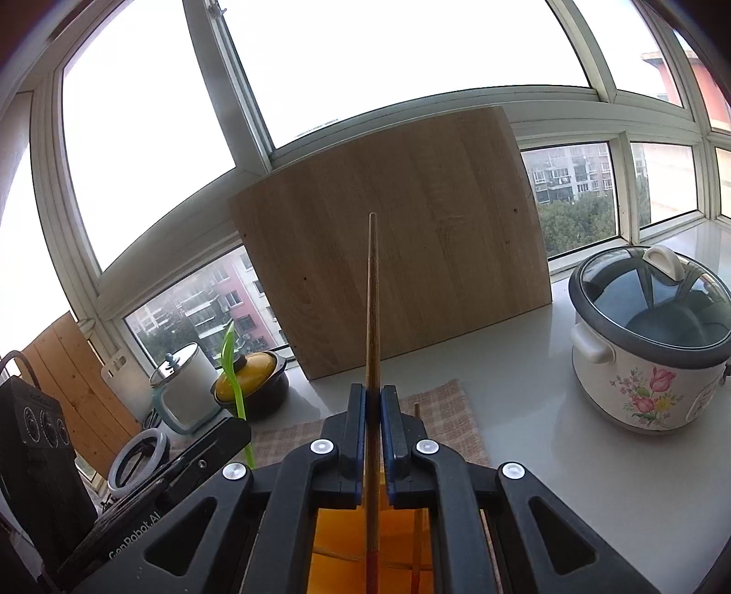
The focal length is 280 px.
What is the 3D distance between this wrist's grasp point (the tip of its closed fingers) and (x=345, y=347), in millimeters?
427

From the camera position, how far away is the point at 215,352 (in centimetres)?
72.9

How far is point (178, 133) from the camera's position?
426 mm

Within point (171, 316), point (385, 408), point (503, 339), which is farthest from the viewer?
point (171, 316)

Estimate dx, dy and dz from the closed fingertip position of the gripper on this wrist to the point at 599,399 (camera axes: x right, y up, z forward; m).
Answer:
(0.270, -0.060, 0.105)

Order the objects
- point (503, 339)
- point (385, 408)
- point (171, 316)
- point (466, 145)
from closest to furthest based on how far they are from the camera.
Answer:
point (385, 408) < point (466, 145) < point (503, 339) < point (171, 316)

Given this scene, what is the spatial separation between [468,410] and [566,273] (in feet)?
1.599

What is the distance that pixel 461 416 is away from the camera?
0.371m

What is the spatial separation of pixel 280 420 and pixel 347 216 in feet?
1.303

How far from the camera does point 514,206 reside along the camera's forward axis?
1.423 ft

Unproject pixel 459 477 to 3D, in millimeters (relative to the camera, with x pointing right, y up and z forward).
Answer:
(25, -44, 64)

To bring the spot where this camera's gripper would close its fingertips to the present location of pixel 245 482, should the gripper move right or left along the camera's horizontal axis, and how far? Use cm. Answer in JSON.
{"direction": "left", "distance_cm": 3.4}

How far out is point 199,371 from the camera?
0.557 m

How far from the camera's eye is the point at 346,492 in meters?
0.065

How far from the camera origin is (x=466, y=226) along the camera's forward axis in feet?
1.482

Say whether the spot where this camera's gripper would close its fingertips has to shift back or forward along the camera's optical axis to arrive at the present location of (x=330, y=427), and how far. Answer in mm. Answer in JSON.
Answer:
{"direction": "back", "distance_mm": 38}

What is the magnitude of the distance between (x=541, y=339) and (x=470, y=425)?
0.708 feet

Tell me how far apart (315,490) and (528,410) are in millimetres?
358

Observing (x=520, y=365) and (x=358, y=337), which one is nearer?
(x=520, y=365)

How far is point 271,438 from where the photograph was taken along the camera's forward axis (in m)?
0.464

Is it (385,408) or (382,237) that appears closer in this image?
(385,408)

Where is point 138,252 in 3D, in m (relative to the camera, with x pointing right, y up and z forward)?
(-0.565, 0.158, 0.507)

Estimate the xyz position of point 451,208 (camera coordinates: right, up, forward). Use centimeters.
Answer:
(14.2, 18.4, 44.1)

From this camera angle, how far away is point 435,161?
1.343 ft

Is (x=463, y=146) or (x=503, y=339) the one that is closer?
(x=463, y=146)

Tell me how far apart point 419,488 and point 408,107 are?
584mm

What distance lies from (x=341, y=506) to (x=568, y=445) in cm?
32.7
